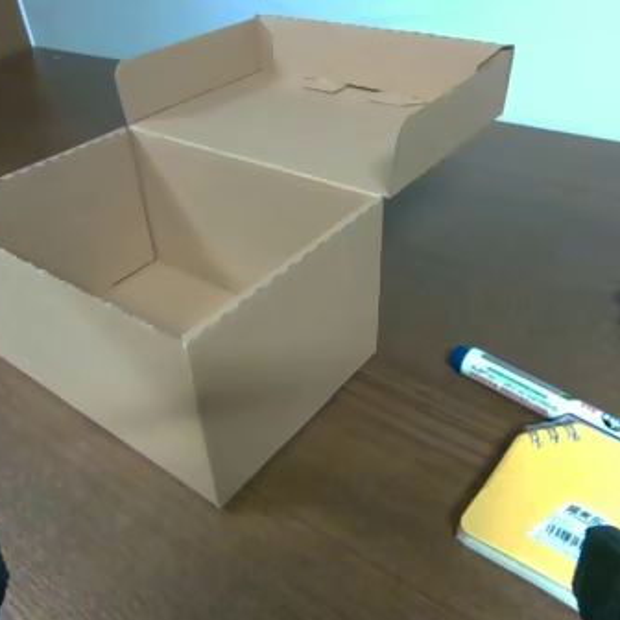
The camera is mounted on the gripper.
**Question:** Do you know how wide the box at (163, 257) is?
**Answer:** 30.9 centimeters

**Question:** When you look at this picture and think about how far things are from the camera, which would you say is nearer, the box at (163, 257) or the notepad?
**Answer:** the notepad

